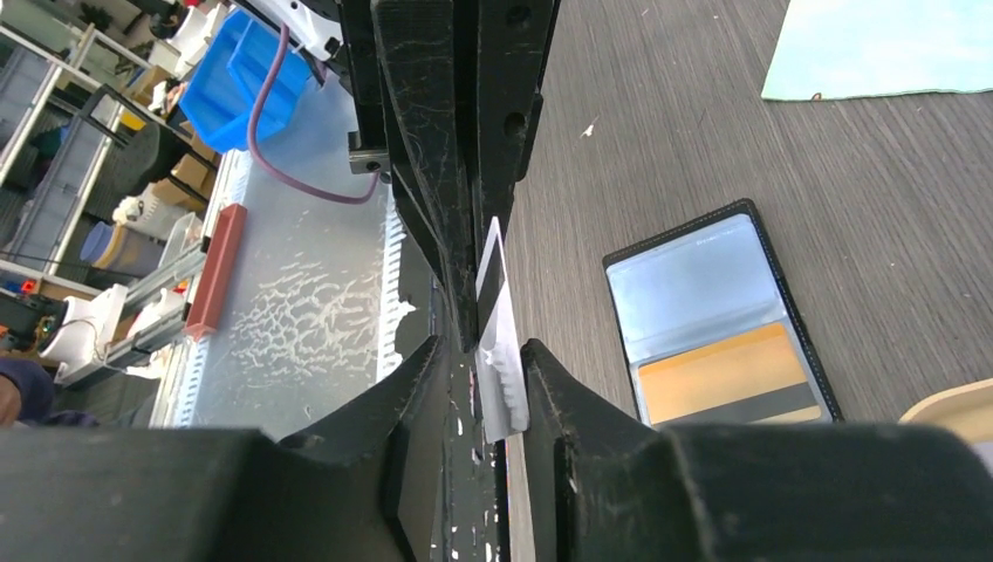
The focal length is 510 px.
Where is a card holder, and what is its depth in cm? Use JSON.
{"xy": [718, 348], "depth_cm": 29.1}
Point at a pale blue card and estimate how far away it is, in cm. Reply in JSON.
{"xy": [863, 47], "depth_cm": 31.4}
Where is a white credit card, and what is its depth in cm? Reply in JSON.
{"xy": [498, 351], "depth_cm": 17.5}
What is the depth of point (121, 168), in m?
2.314
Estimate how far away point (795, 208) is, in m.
0.304
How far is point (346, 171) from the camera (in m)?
0.643
